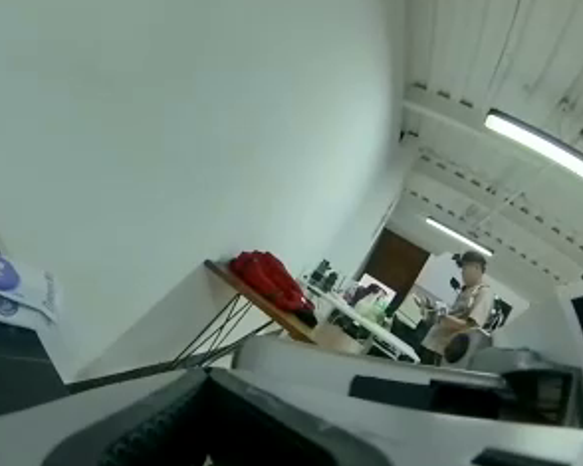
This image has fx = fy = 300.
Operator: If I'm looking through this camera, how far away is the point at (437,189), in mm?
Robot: About 4462 mm
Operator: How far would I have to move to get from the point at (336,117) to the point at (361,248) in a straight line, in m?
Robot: About 2.316 m
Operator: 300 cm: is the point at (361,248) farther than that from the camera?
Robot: Yes
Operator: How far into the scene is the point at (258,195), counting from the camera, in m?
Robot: About 1.323 m
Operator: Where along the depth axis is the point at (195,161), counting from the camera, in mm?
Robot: About 868 mm
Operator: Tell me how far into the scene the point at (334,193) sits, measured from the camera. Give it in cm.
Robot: About 226.1 cm
